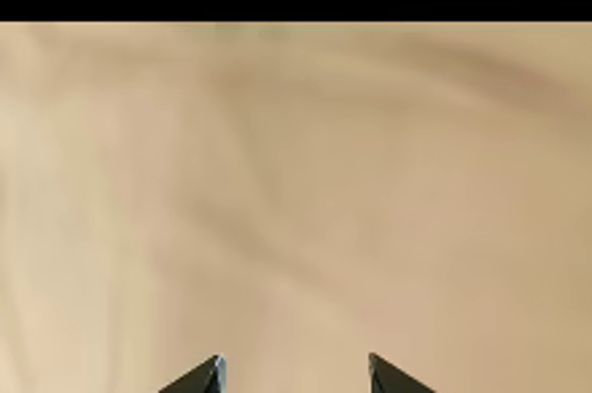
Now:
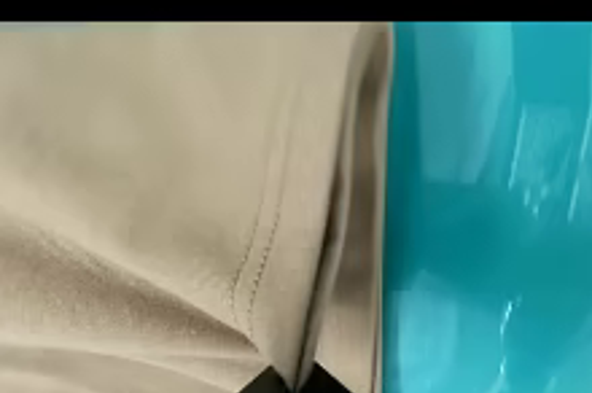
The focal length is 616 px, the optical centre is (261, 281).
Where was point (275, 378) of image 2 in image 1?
on the gripper
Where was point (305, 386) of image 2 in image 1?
on the gripper
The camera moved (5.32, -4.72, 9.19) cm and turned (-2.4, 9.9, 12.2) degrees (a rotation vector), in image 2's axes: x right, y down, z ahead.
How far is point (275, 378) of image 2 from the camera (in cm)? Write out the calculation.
Match in image 1: it moves with the camera, so can't triangulate
Depth by eye ~ 15.1 cm
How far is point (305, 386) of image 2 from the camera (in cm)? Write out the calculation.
Match in image 1: it moves with the camera, so can't triangulate
Depth by eye ~ 14.8 cm
